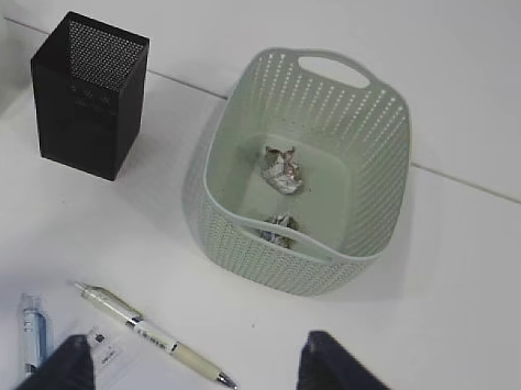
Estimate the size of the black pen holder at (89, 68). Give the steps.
Actual size ≈ 12.7 cm
Opposite edges: (62, 163), (109, 25)
Apparent size = √((109 - 62)² + (163 - 25)²) = 146 px
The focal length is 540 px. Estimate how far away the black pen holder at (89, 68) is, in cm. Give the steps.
Depth = focal length · actual size / apparent size = 540 · 12.7 / 146 = 47.0 cm
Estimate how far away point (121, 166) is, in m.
0.51
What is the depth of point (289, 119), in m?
0.55
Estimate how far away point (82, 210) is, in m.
0.47
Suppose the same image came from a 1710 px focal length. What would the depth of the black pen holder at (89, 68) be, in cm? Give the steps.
Depth = focal length · actual size / apparent size = 1710 · 12.7 / 146 = 148.7 cm
